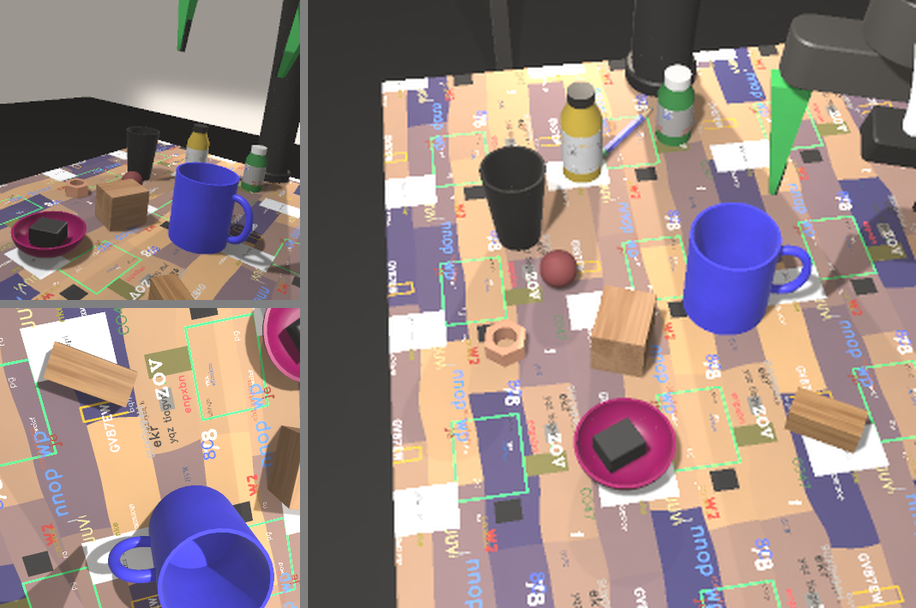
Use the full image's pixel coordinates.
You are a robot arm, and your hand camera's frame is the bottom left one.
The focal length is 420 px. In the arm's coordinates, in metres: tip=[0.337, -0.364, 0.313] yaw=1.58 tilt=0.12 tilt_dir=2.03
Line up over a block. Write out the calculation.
Block: pixel (90, 374)
Spot straight below the gripper: (124, 432)
Error right in the picture ≈ -0.027 m
Error up in the picture ≈ 0.052 m
Picture right, in the arm's axes = (cos(yaw), sin(yaw)) = (cos(1.58), sin(1.58)) = (-0.009, 1.000)
Picture up, in the arm's axes = (-sin(yaw), cos(yaw)) = (-1.000, -0.009)
Move = error right × picture right + error up × picture up = -0.027 × (-0.009, 1.000) + 0.052 × (-1.000, -0.009) = (-0.052, -0.027) m
Target = tip + move = (0.337, -0.364) + (-0.052, -0.027) = (0.285, -0.391) m
Distance to move = √((-0.052)² + (-0.027)²) = 0.059 m
Lined up before moving (within 0.02 m)? 0.059 ≥ 0.02, so no
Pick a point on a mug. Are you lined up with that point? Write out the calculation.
Mug: pixel (205, 558)
Spot straight below the gripper: (124, 432)
Error right in the picture ≈ 0.076 m
Error up in the picture ≈ -0.127 m
Picture right, in the arm's axes = (cos(yaw), sin(yaw)) = (cos(1.58), sin(1.58)) = (-0.009, 1.000)
Picture up, in the arm's axes = (-sin(yaw), cos(yaw)) = (-1.000, -0.009)
Move = error right × picture right + error up × picture up = 0.076 × (-0.009, 1.000) + (-0.127) × (-1.000, -0.009) = (0.126, 0.077) m
Target = tip + move = (0.337, -0.364) + (0.126, 0.077) = (0.463, -0.287) m
Distance to move = √(0.126² + 0.077²) = 0.148 m
Lined up (within 0.02 m)? 0.148 ≥ 0.02, so no
